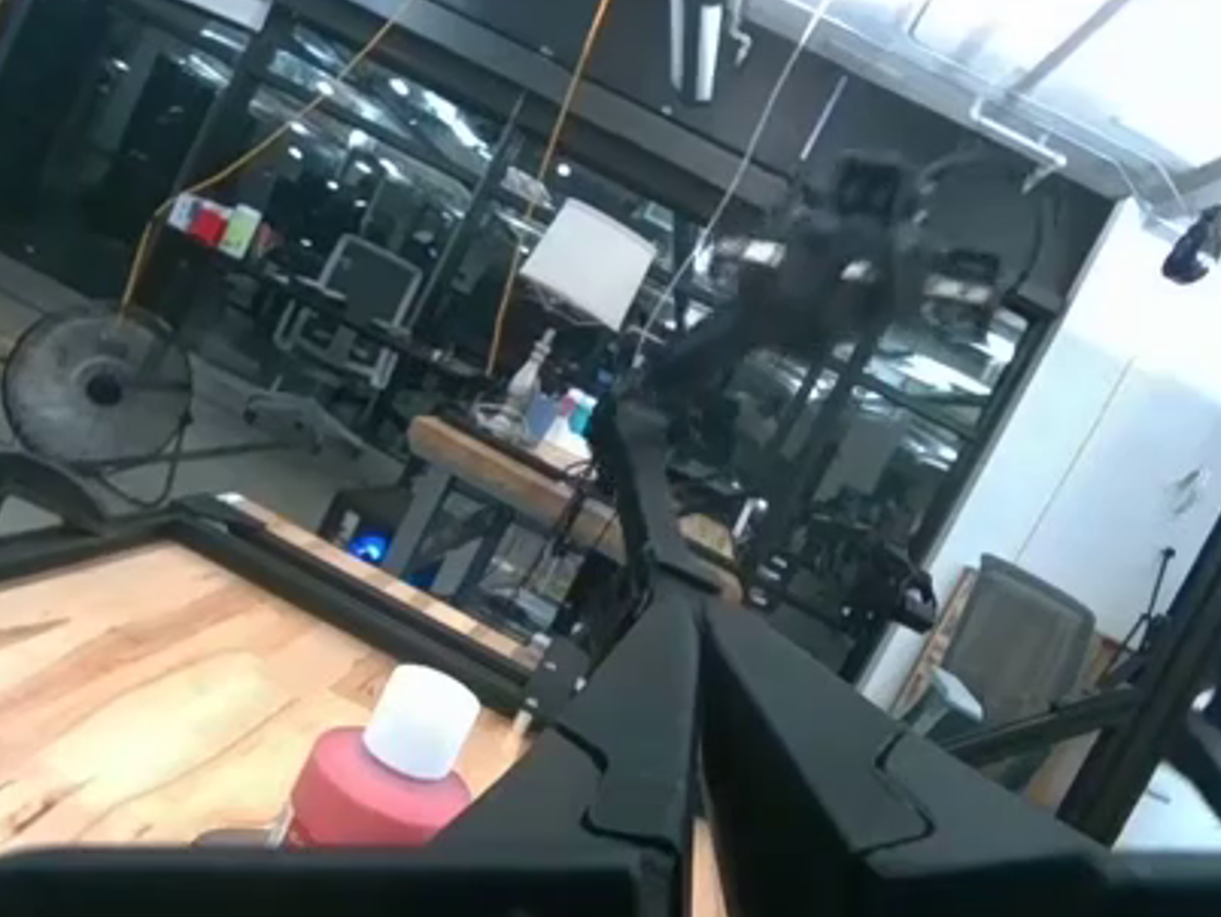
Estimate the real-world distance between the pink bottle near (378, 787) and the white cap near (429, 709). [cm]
2.4 centimetres
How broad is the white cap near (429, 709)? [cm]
2.6 centimetres
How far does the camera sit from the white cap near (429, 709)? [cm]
27.1 centimetres
